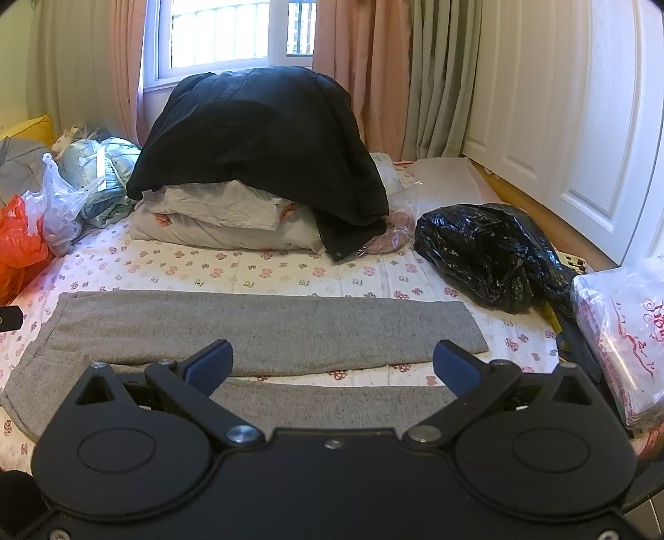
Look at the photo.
Input: How far from the camera would you say the pants at <266, 328> is (cm)? Roughly is fine. Number only.
Output: 50
Input: Say the depth of the spot at <286, 101>. In cm, please. Roughly is fine. Number only.
Output: 65
Input: Does this frame include the black coat? (Y/N)
Output: Y
